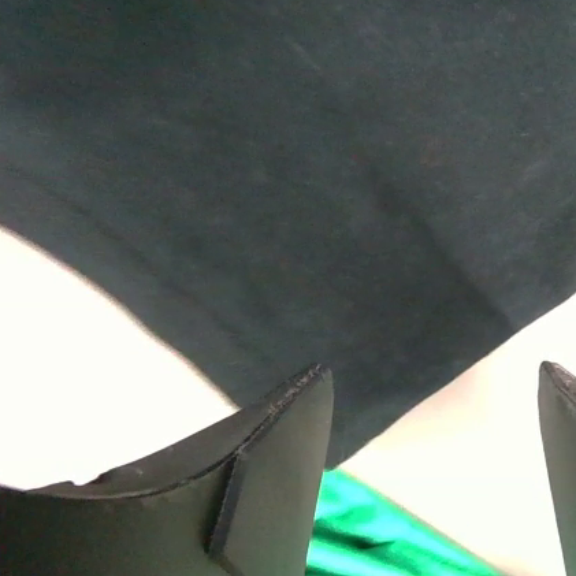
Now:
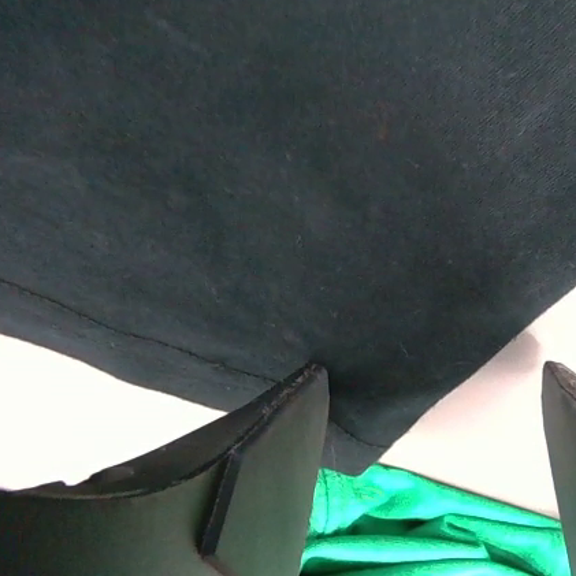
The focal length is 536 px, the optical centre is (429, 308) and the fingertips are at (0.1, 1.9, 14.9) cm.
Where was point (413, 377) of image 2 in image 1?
[399, 378]
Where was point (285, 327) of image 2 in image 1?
[302, 311]
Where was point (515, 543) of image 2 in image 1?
out of view
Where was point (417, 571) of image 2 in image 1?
out of view
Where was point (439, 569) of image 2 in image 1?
out of view
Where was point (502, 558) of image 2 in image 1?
out of view
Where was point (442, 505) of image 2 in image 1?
[395, 528]
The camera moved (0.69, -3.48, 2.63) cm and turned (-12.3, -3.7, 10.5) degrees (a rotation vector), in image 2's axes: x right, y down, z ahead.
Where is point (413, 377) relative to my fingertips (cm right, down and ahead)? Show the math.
In image 1: (399, 378)
Lens distortion: small
With the camera's turn undone = (399, 378) rotated by (12.3, 3.7, -10.5) degrees = (436, 264)
Disparity in y = 264 - 377 = -113 px
Pixels from centre = 264 - 308 = -44 px
Depth = (focal length * move down - pixels from centre * move ahead) / disparity = (536 * (-3.48) - (-44) * 2.63) / (-113) = (-1865.28 - (-115.72)) / (-113) = -1749.56 / (-113) = 15.5 cm
Right of the camera = (x - centre x) * depth / focal length = (413 - 429) * 15.5 / 536 = -0.5 cm
Down from the camera = (y - centre y) * depth / focal length = (377 - 308) * 15.5 / 536 = 2.0 cm
From the fingertips = (right, down, depth) - fingertips = (-0.5, 2.0, 15.5) - (0.1, 1.9, 14.9) = (-0.6, 0.1, 0.6) cm
Between the fingers? yes
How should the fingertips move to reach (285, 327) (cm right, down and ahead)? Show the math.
In image 1: (302, 311)
Lens distortion: small
With the camera's turn undone = (302, 311) rotated by (12.3, 3.7, -10.5) degrees = (328, 216)
Disparity in y = 216 - 327 = -111 px
Pixels from centre = 216 - 308 = -92 px
Depth = (focal length * move down - pixels from centre * move ahead) / disparity = (536 * (-3.48) - (-92) * 2.63) / (-111) = (-1865.28 - (-241.96)) / (-111) = -1623.32 / (-111) = 14.6 cm
Right of the camera = (x - centre x) * depth / focal length = (285 - 429) * 14.6 / 536 = -3.9 cm
Down from the camera = (y - centre y) * depth / focal length = (327 - 308) * 14.6 / 536 = 0.5 cm
From the fingertips = (right, down, depth) - fingertips = (-3.9, 0.5, 14.6) - (0.1, 1.9, 14.9) = (-4.0, -1.4, -0.3) cm
Between the fingers? maybe
